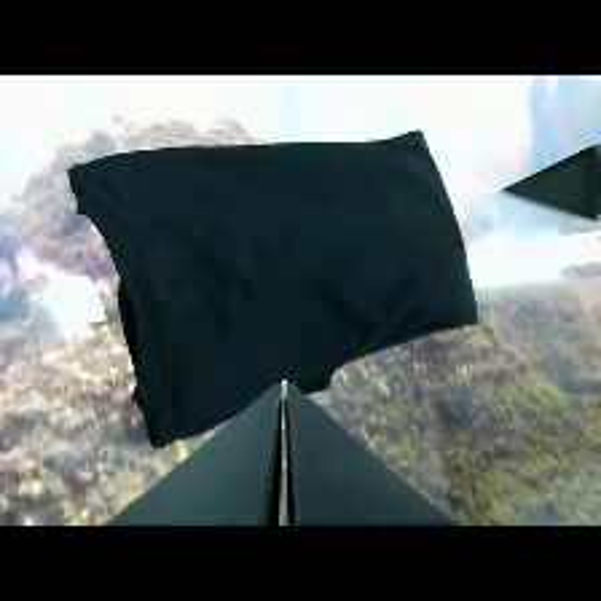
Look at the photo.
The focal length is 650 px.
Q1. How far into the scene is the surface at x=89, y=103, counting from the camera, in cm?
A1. 48.3 centimeters

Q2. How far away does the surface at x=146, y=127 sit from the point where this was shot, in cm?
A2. 49.0 centimeters

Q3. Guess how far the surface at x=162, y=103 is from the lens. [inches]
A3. 20.1 inches

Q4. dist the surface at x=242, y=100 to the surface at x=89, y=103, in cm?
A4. 12.9 centimeters

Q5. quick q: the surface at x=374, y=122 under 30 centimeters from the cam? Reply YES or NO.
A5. NO

